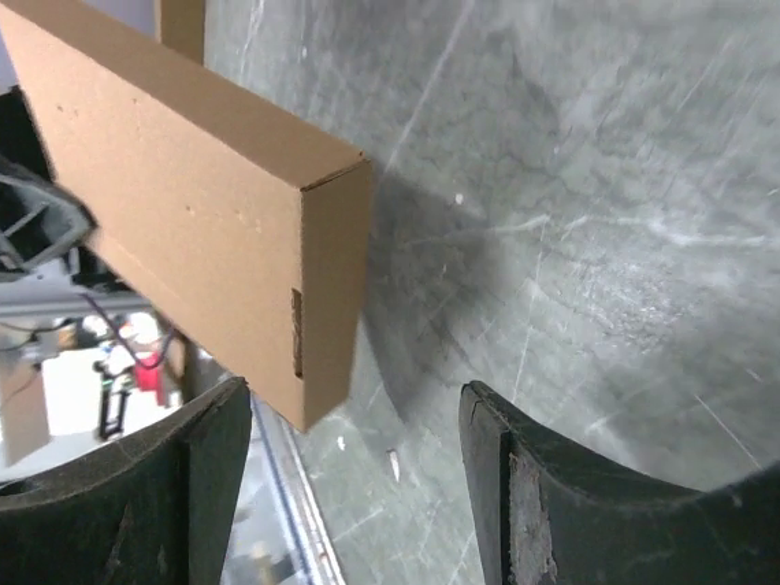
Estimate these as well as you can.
### I need to know whether the cardboard seen at column 230, row 208 is less than 3.5cm from the hand's fingertips.
1. Yes
2. No
2

